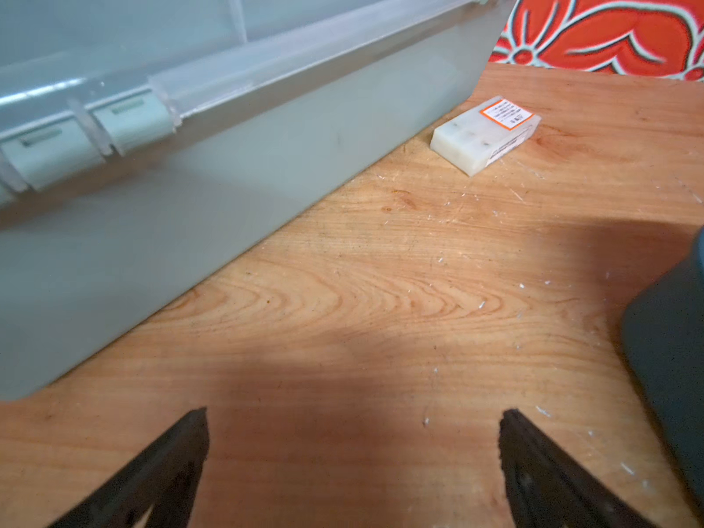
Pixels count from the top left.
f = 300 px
The camera is separated from the point at 303,458 by 135 millimetres.
The camera is separated from the point at 233,385 by 149 millimetres.
The camera is separated from the point at 108,34 by 75 millimetres.
The camera is separated from the point at 164,89 by 83 millimetres.
The camera is separated from the point at 331,494 by 129 millimetres.
The camera is separated from the point at 428,137 by 272 millimetres.
